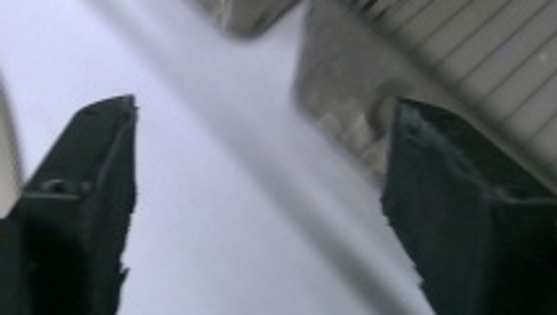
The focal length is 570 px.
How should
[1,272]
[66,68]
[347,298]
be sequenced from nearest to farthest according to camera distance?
[1,272], [347,298], [66,68]

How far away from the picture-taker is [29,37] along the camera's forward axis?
8.34 inches

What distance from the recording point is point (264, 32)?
0.719 ft

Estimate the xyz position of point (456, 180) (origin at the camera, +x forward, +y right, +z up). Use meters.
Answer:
(0.082, 0.024, -0.003)

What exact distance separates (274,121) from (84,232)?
5.58 inches

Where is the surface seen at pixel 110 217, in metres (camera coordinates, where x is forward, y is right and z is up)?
(0.080, -0.024, -0.009)

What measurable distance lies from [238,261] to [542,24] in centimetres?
14.8

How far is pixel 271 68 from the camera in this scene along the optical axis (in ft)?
0.702

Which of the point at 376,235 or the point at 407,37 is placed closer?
the point at 376,235

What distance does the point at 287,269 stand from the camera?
0.189 m

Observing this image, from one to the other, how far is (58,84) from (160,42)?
0.042 meters

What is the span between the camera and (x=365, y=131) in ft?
0.598

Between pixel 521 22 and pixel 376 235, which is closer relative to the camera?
pixel 376 235

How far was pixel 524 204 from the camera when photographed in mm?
73

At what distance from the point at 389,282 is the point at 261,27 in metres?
0.102

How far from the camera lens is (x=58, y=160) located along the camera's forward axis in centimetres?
7.5

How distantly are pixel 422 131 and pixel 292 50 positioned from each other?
0.430ft

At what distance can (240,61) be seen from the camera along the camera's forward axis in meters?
0.214

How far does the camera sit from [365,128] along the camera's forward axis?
181 millimetres

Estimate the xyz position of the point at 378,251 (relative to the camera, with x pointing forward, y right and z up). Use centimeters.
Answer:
(19.4, 3.2, -3.0)

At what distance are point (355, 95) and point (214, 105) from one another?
5.9 cm

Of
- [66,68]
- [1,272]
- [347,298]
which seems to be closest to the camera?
[1,272]

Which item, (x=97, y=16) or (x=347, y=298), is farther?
(x=97, y=16)
